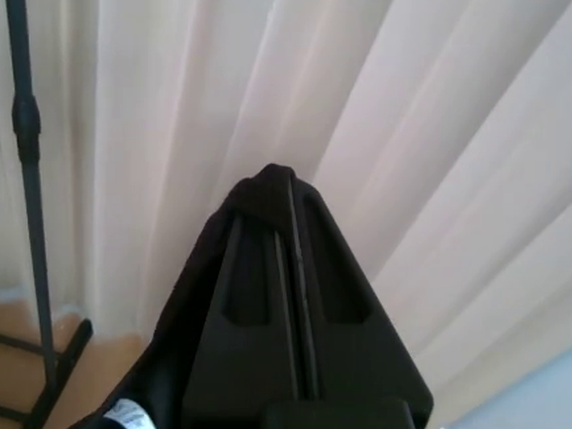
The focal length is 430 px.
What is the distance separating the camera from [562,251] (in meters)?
0.731

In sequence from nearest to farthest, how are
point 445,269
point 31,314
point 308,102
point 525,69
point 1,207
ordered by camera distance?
point 525,69 → point 308,102 → point 445,269 → point 1,207 → point 31,314

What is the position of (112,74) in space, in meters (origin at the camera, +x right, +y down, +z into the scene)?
(-0.273, -0.221, 0.650)

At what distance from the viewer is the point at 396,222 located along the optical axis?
2.519 ft

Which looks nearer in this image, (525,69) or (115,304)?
(525,69)

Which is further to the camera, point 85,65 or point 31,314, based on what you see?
point 31,314

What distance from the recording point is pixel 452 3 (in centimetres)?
54.1

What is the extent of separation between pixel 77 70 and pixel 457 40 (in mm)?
614

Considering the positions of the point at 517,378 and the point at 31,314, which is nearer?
the point at 517,378

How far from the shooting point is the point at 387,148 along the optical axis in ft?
2.248

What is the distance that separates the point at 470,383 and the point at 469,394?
0.045 meters

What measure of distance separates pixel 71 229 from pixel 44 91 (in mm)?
378

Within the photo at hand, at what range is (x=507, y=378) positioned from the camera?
98.2 cm

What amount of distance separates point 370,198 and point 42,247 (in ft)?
1.816

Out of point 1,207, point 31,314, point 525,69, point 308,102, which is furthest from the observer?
point 31,314

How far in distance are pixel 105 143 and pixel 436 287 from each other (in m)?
0.667

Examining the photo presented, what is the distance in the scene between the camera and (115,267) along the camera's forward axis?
0.992 meters

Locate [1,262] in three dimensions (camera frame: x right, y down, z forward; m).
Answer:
(-0.756, 0.128, 1.076)

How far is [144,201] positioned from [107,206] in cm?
7.8

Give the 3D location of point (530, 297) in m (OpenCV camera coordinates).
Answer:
(0.433, 0.148, 0.806)

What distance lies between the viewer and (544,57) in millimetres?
561

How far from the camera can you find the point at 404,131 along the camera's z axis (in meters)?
0.662

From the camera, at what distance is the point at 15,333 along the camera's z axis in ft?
3.656
